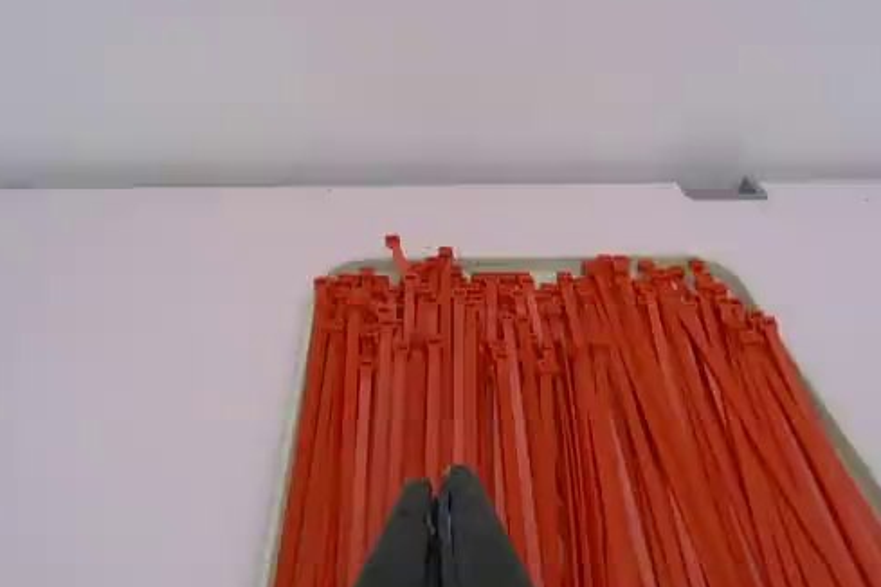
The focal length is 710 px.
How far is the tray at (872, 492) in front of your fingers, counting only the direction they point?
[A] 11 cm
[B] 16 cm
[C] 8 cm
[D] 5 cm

[B] 16 cm

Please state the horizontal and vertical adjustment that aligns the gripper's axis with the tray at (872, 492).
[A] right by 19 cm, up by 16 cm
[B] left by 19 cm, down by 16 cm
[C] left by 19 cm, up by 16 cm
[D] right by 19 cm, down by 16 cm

[D] right by 19 cm, down by 16 cm

